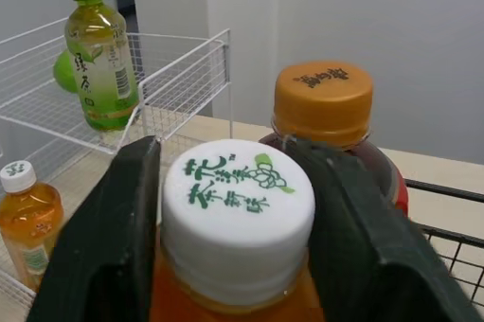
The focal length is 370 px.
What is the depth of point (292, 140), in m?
0.094
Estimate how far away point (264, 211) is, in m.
0.069
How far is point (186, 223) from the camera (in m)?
0.069
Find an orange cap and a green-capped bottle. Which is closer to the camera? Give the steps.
Orange cap: pixel (324, 97), depth ≈ 11.0 cm
Green-capped bottle: pixel (97, 37), depth ≈ 36.1 cm
Depths: 11.0 < 36.1
Answer: orange cap
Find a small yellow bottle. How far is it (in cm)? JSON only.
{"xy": [29, 217], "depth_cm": 34.7}
